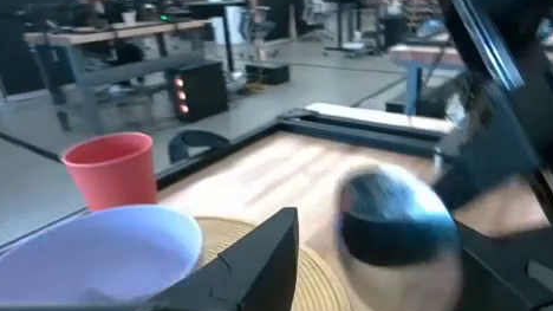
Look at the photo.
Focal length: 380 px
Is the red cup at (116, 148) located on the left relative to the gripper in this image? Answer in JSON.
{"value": true}

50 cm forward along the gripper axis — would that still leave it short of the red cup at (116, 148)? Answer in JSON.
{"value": false}

